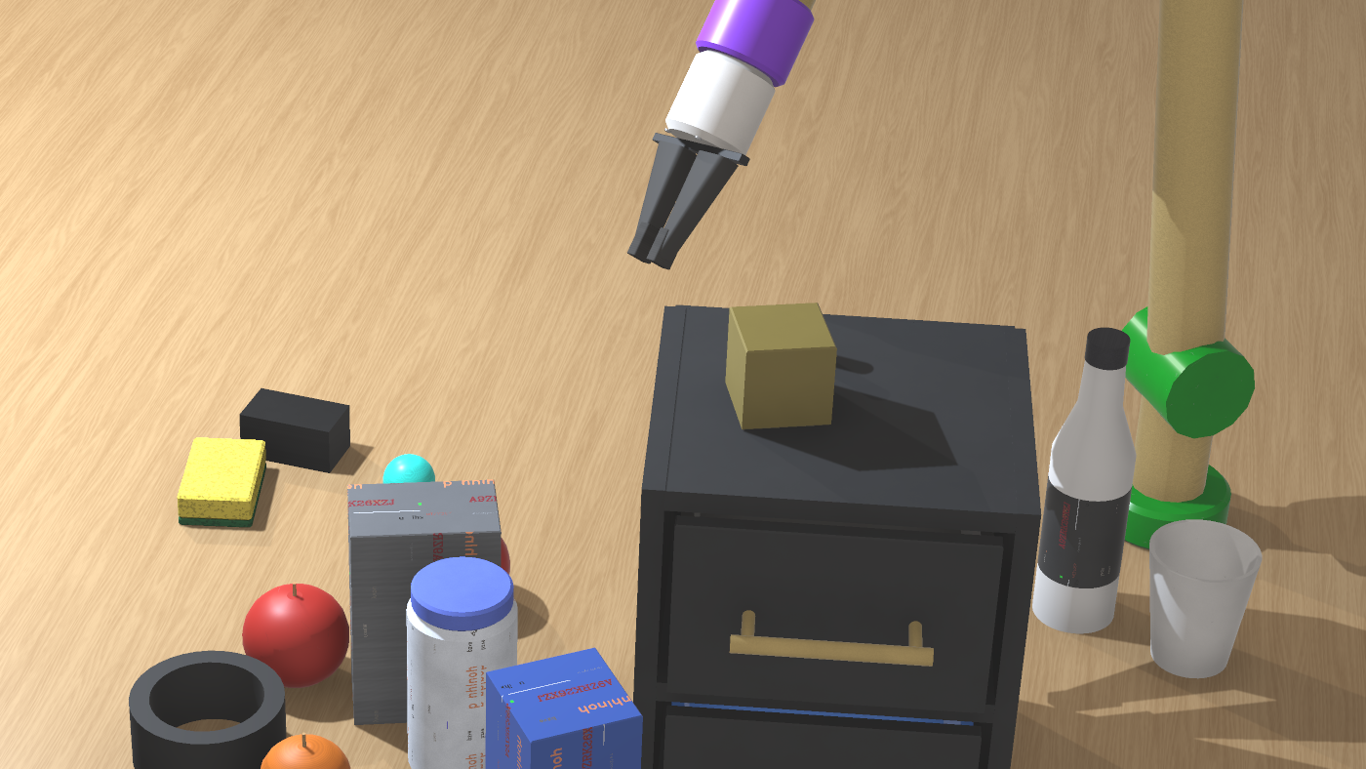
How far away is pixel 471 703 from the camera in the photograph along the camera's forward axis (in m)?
1.947

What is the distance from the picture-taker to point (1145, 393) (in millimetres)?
2228

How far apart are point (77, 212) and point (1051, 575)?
0.993 m

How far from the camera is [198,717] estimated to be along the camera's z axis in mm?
2043

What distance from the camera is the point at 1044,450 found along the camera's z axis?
2387 mm

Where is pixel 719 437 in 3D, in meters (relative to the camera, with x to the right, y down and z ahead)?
(0.022, 0.032, 1.825)

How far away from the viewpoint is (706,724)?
1844 millimetres

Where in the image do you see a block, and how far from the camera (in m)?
(781,366), 1.814 m

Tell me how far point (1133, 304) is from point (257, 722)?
964mm

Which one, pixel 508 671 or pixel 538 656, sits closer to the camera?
pixel 508 671

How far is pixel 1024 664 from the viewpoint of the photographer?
7.017ft

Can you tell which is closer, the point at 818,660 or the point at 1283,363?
the point at 818,660

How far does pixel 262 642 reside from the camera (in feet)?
6.703

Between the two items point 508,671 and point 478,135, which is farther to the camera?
point 478,135

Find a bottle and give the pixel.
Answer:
(1088, 497)

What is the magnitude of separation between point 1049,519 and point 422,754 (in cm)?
48.8

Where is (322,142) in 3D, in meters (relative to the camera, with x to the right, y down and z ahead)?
(-0.337, -0.226, 2.800)

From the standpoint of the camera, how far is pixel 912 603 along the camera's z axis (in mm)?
1789

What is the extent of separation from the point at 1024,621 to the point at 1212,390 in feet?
1.509
